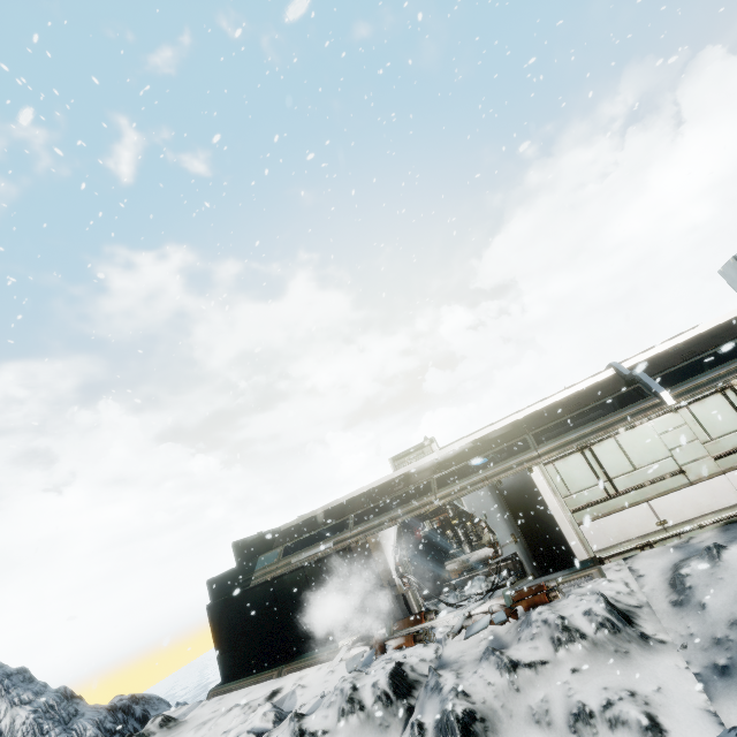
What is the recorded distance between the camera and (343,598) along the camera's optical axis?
41.7ft

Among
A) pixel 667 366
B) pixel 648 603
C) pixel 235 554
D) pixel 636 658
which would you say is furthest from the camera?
pixel 235 554

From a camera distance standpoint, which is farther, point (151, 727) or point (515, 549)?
point (151, 727)

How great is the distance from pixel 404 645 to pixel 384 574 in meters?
2.17

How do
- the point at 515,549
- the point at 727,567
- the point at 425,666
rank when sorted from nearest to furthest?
the point at 727,567 → the point at 425,666 → the point at 515,549

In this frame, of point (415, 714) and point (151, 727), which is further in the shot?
point (151, 727)

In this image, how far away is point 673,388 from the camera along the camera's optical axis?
10336 mm

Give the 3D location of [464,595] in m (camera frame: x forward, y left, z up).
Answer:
(11.32, -2.95, -6.99)

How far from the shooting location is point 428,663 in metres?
9.06

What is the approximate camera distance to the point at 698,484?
927 cm

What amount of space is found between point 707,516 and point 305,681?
12017mm

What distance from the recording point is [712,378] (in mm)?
9891

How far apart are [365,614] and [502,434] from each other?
7818mm

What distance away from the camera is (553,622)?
744 centimetres

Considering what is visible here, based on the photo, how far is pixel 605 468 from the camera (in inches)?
400

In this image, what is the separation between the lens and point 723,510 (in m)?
8.99

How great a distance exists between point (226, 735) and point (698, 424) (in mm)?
14831

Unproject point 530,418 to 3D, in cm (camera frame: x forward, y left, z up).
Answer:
(1359, -597, -185)

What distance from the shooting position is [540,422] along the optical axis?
13.1 m

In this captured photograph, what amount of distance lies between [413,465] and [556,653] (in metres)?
8.85

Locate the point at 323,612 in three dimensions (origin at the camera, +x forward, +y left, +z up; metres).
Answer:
(12.95, 1.60, -8.56)

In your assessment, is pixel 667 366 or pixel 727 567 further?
pixel 667 366

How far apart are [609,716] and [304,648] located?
34.6 ft
